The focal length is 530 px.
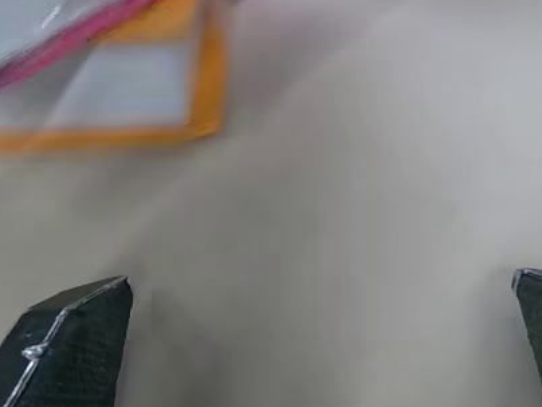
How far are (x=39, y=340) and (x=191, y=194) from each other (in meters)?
0.058

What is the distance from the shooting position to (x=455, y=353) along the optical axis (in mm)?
97

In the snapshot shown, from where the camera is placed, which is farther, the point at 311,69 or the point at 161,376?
the point at 311,69

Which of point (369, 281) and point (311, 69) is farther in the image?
point (311, 69)

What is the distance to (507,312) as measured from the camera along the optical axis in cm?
10.1

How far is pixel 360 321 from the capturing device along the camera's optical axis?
0.101 meters

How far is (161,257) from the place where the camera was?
0.367ft

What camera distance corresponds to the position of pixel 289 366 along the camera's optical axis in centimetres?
9.7

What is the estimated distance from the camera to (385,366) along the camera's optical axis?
0.096 meters

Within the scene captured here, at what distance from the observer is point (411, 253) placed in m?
0.110

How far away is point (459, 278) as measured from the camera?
0.348ft

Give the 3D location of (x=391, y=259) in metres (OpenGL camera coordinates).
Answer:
(0.025, -0.012, -0.109)

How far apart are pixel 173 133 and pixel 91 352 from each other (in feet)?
0.215

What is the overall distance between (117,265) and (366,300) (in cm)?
5.2

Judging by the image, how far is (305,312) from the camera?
10.3cm

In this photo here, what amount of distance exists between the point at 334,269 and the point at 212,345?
0.096 ft

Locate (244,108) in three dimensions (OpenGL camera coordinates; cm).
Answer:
(-0.7, 2.4, -13.7)

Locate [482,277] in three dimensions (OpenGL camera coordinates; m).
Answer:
(0.043, -0.015, -0.106)

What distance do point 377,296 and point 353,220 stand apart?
0.018 meters

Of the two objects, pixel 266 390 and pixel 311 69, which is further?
pixel 311 69
